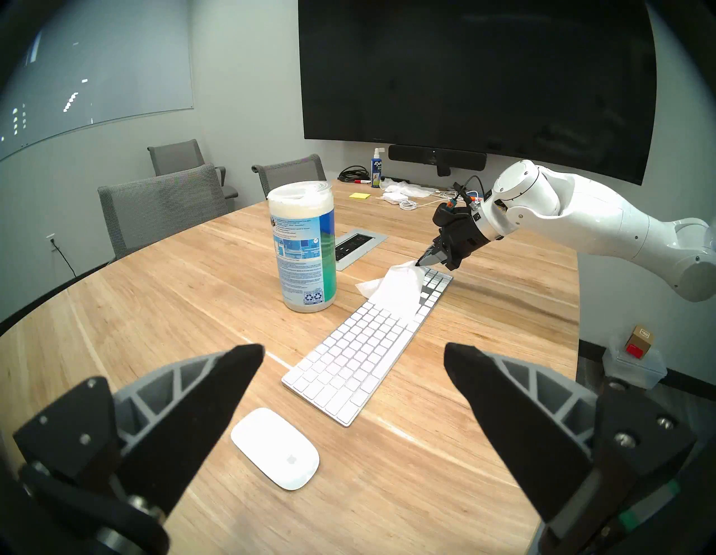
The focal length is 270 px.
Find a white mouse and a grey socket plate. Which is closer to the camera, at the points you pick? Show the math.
White mouse: at (272, 444), depth ≈ 28.3 cm
Grey socket plate: at (379, 237), depth ≈ 81.0 cm
Depths: 28.3 < 81.0
Closer to the camera: white mouse
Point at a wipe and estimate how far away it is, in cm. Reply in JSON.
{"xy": [393, 293], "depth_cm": 54.6}
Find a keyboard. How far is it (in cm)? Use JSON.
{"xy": [344, 371], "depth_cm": 38.3}
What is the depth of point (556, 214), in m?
0.395
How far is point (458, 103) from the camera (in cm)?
108.0
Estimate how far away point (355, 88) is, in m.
1.274
